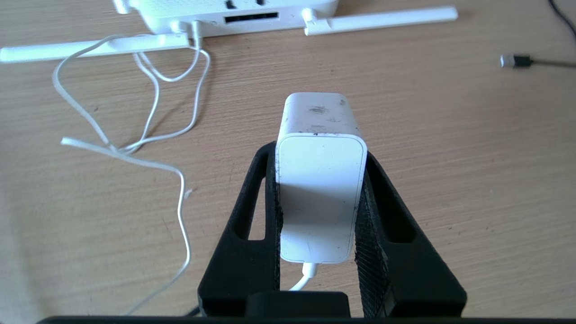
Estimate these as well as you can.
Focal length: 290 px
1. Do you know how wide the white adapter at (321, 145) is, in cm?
About 3.0 cm
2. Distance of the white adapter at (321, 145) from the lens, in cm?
About 9.6 cm
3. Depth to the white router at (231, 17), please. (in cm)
About 29.9 cm
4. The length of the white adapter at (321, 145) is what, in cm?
About 7.2 cm
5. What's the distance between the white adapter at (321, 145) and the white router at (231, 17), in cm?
About 26.0 cm
